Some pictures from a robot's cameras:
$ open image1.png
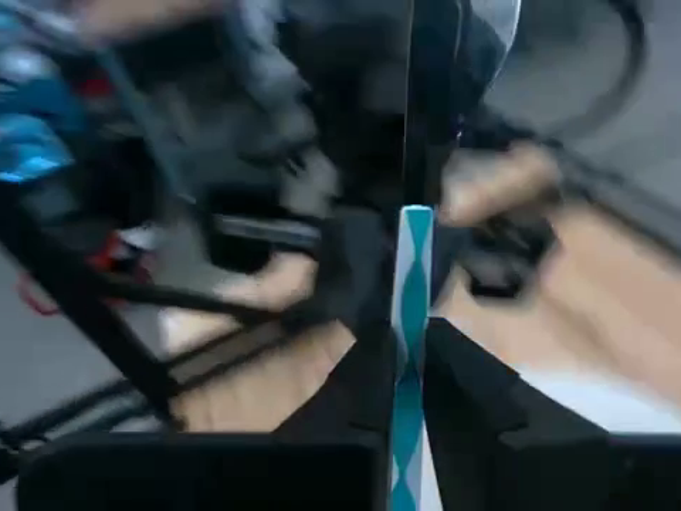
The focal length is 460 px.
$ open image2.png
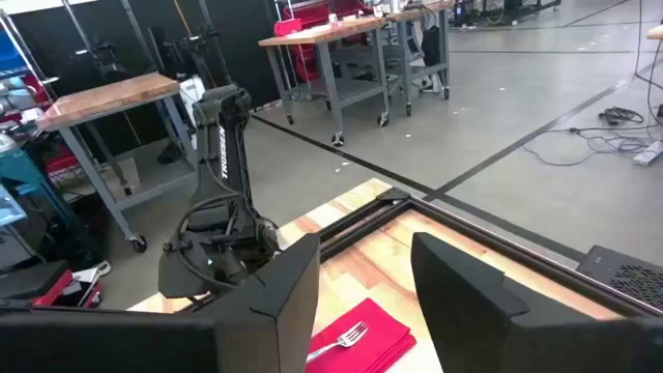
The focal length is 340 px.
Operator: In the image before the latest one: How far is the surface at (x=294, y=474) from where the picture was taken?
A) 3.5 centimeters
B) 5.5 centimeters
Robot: A
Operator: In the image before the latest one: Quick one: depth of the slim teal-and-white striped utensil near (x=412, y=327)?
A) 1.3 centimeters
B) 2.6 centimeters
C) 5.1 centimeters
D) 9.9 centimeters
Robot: D
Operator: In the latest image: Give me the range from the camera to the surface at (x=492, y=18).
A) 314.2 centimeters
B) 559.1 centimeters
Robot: B
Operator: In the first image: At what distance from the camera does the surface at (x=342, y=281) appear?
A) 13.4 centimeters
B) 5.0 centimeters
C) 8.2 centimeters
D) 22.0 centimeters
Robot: D
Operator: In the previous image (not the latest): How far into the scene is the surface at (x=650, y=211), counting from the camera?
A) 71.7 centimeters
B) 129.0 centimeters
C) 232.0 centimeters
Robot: A
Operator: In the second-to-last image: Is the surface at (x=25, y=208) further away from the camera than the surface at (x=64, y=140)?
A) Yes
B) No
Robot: B
